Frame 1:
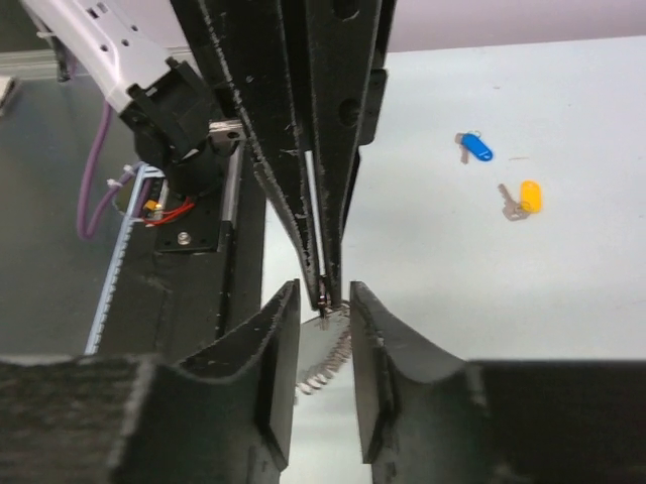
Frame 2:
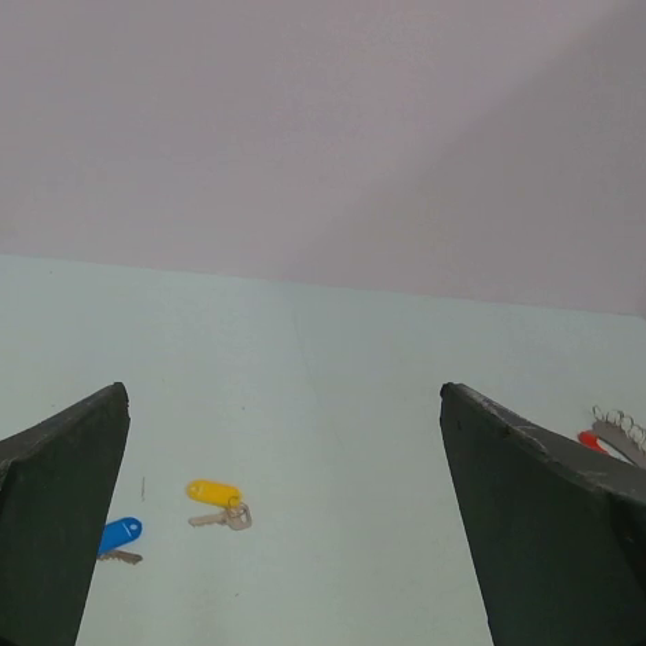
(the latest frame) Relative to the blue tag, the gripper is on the right.
